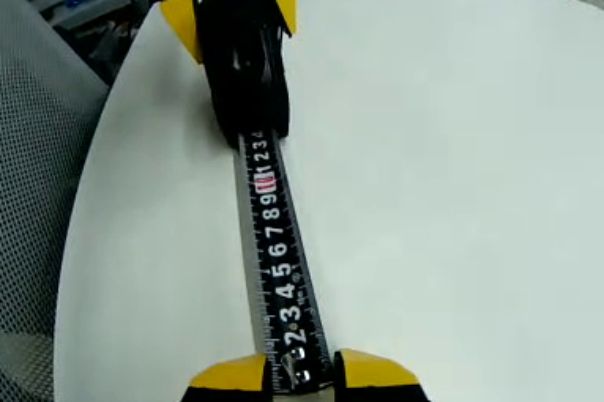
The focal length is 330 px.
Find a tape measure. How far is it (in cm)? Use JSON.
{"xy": [289, 320], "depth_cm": 12.1}
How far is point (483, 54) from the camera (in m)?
0.280
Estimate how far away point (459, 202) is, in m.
0.170
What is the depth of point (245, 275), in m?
0.151
